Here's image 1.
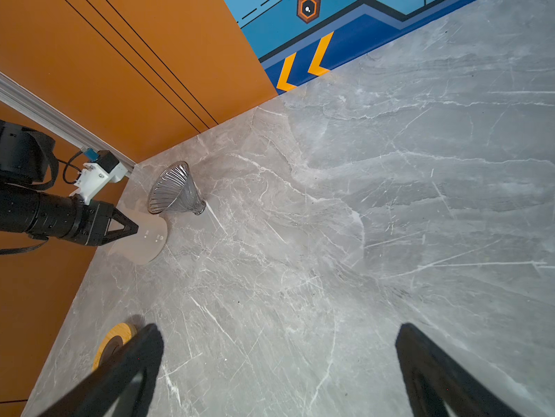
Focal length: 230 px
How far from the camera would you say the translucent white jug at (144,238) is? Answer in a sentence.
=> In camera coordinates, the translucent white jug at (144,238) has a depth of 55.7 cm.
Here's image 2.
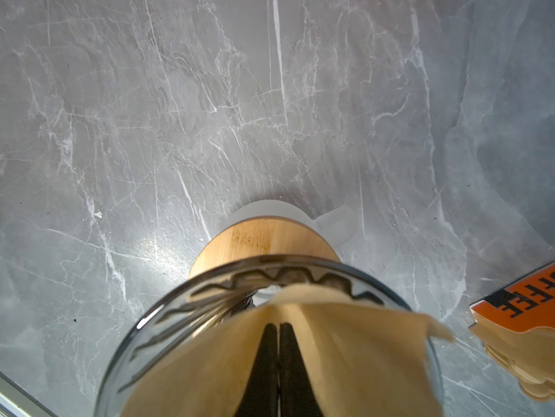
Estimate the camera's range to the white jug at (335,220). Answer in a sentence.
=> The scene depth at the white jug at (335,220) is 23.0 cm.
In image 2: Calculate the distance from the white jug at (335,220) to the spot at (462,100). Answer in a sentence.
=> The segment joining the white jug at (335,220) and the spot at (462,100) has a length of 15.9 cm.
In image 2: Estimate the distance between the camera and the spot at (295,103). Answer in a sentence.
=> The picture puts the spot at (295,103) at a depth of 22.1 cm.
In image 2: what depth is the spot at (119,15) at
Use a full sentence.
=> The distance between the camera and the spot at (119,15) comes out to 21.9 cm.
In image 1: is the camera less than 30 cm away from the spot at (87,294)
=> no
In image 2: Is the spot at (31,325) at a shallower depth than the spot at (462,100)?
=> no
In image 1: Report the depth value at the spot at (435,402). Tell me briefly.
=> The spot at (435,402) sits 8.0 cm from the camera.
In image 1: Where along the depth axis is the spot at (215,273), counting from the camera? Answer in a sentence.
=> Judging by eye, the spot at (215,273) is 40.2 cm from the camera.
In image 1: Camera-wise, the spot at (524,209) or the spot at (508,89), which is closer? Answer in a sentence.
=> In the depth comparison of the spot at (524,209) and the spot at (508,89), the closer one is the spot at (524,209).
